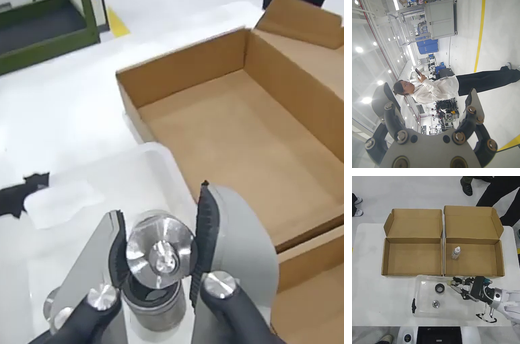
[request] which is deeper pixel (139, 24) or pixel (287, 210)
[reply] pixel (139, 24)
[request] Pixel (29, 225) is how far from the camera, in cm? Number only.
[reply] 32.7
[request] Could you check which is nearer to the camera, pixel (152, 40) or pixel (86, 177)?
[reply] pixel (86, 177)
[request] How far away from the viewer does pixel (108, 26) sit, in cm? Number only.
[reply] 201.2
[request] How far does the camera sit from pixel (290, 235), in cm? Number only.
[reply] 27.1
